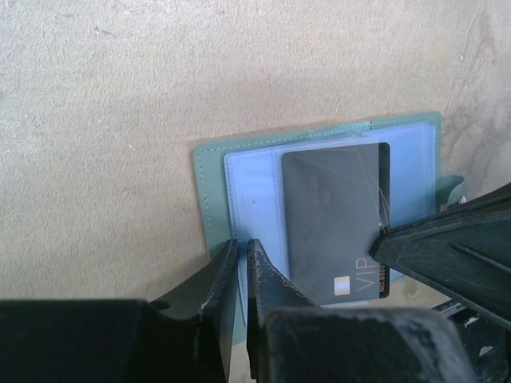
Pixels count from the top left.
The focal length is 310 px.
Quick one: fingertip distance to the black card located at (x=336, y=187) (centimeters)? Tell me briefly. About 5.7 cm straight-line.
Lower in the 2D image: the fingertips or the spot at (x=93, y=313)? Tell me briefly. The spot at (x=93, y=313) is lower in the 2D image.
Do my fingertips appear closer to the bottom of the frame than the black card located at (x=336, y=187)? Yes.
